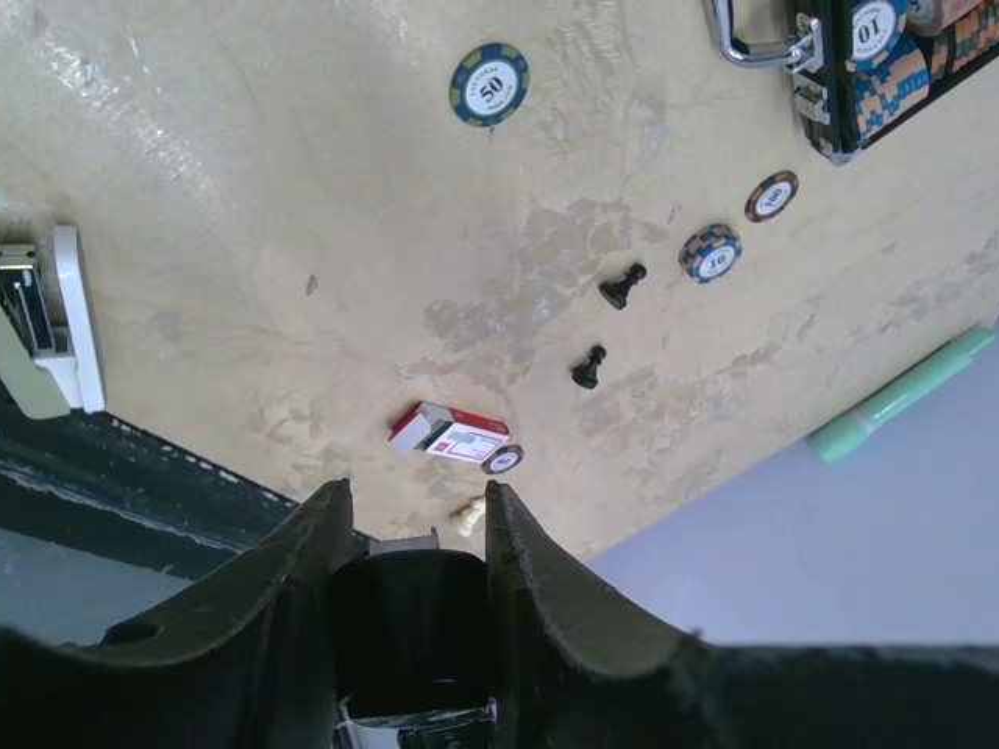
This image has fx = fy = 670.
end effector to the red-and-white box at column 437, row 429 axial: 9in
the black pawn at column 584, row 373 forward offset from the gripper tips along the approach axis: 11in
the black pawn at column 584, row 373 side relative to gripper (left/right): Right
